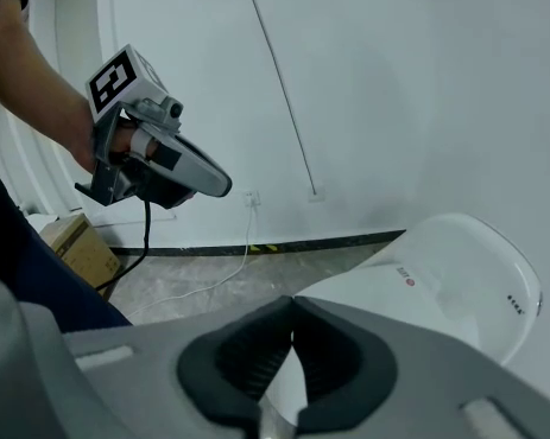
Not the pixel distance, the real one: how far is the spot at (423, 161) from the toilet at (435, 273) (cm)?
68.8 cm
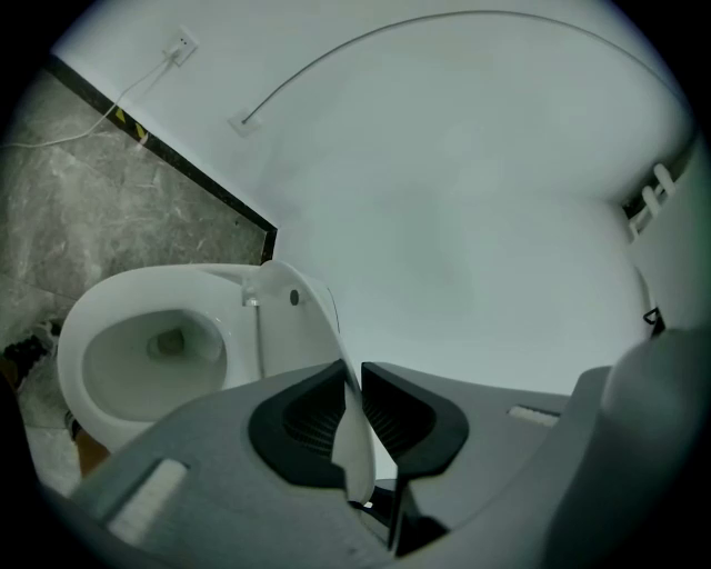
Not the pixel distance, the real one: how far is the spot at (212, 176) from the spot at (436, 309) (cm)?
114.1 cm
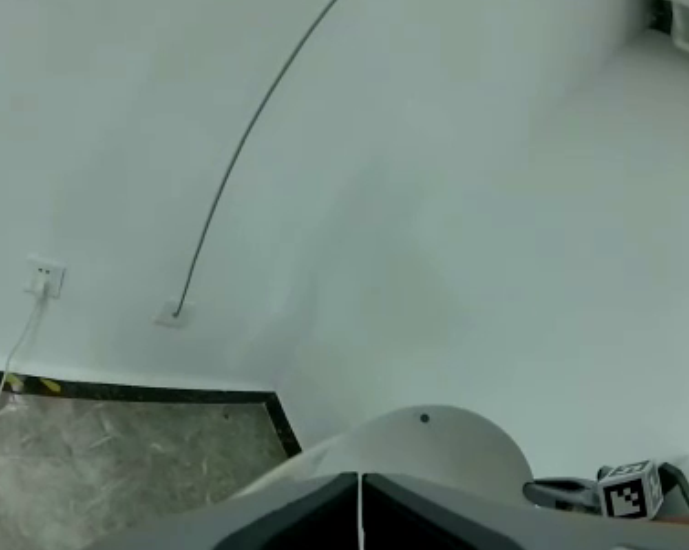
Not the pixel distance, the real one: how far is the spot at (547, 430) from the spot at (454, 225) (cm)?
74.4 cm
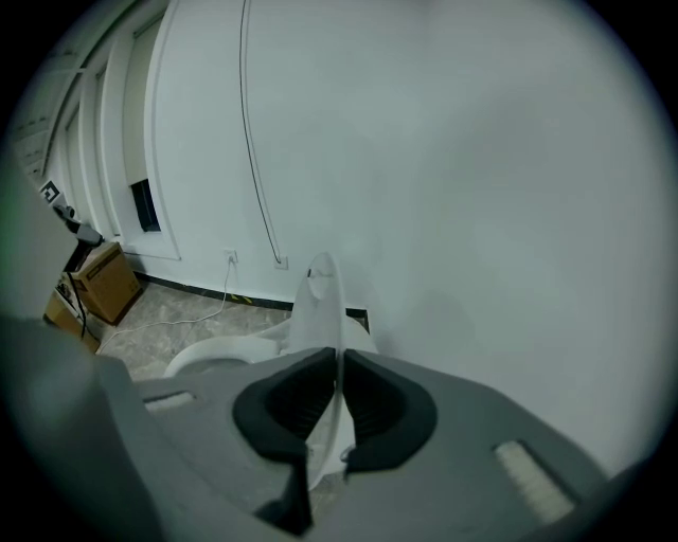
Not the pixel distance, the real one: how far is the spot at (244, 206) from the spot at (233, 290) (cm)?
65.0 cm
